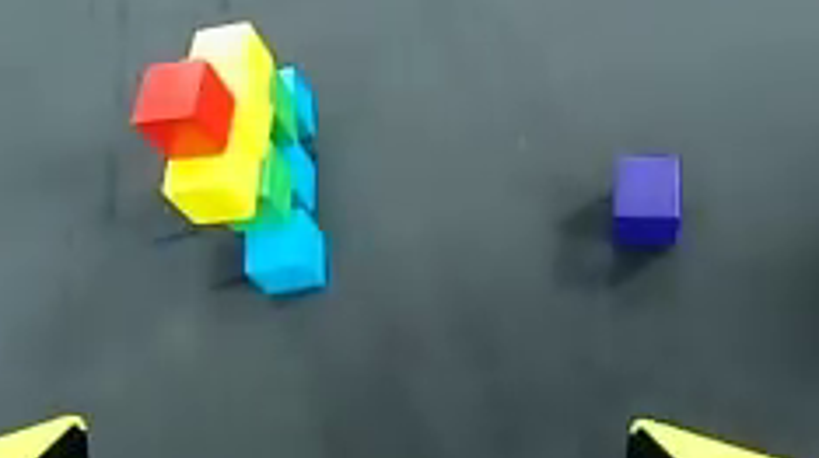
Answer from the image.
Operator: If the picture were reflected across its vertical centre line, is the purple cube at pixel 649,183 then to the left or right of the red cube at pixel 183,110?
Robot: left
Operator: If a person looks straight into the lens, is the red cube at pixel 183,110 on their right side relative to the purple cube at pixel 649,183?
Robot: yes
